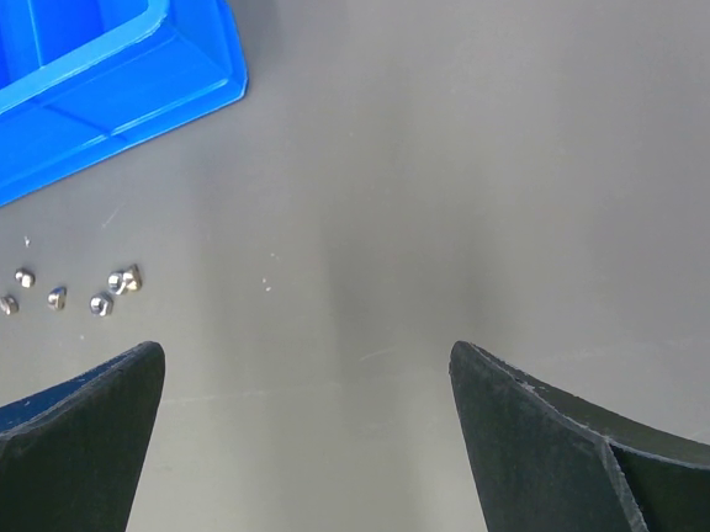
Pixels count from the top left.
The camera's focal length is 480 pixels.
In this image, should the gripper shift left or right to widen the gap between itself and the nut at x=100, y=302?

right

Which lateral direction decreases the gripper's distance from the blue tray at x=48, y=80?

left

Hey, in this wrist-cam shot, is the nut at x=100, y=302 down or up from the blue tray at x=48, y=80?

down

